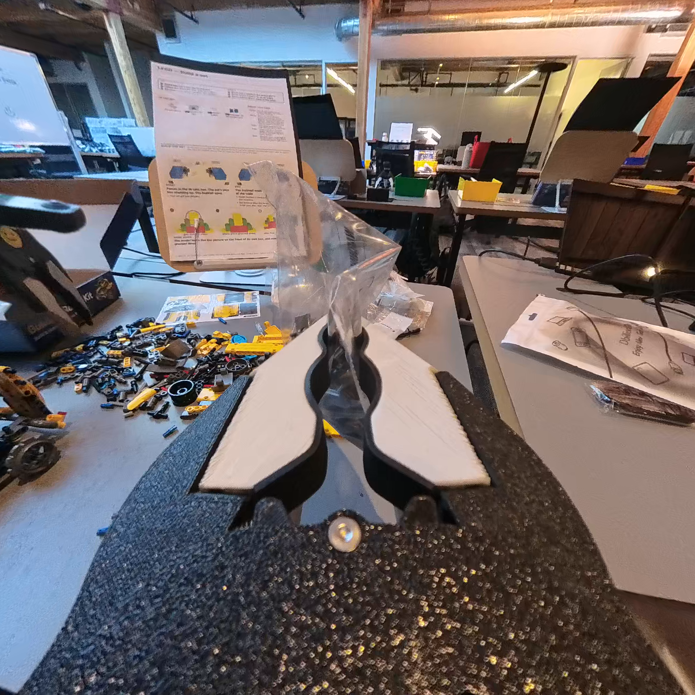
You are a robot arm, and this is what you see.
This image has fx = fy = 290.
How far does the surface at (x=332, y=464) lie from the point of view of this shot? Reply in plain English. Seen from the camera, the surface at (x=332, y=464) lies at a depth of 31.7 cm.
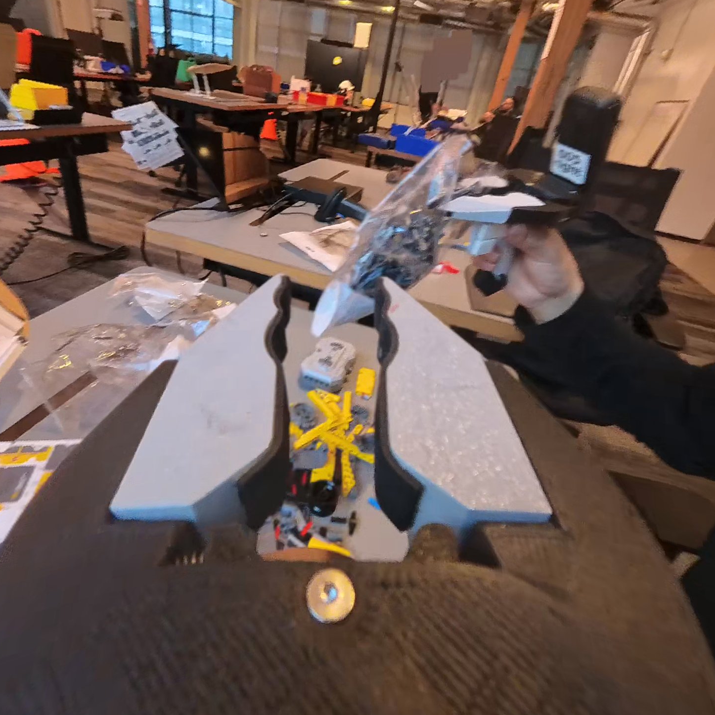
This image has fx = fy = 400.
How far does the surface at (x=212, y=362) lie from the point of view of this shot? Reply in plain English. Seen from the camera, the surface at (x=212, y=362) lies at a depth of 9.1 cm.
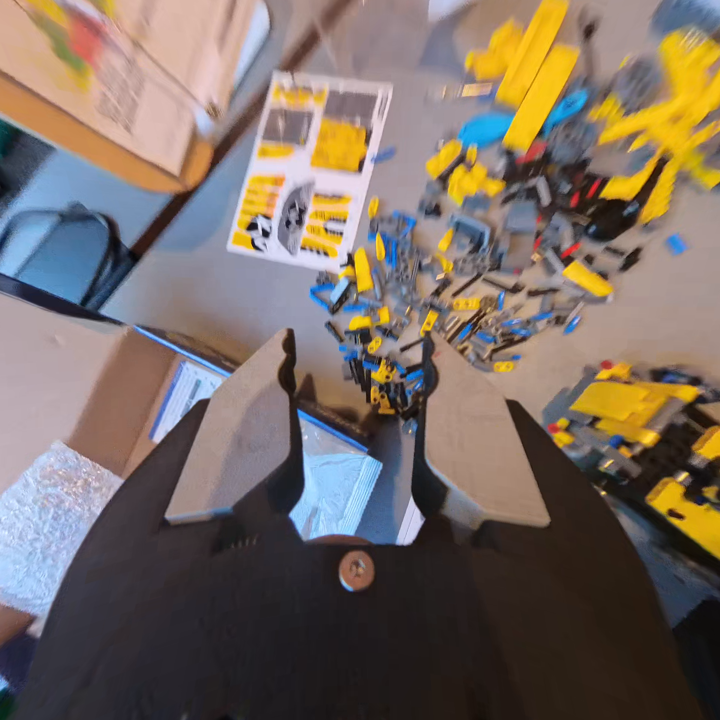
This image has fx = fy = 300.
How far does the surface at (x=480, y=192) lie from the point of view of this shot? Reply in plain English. Seen from the camera, the surface at (x=480, y=192) lies at a depth of 25.8 cm.
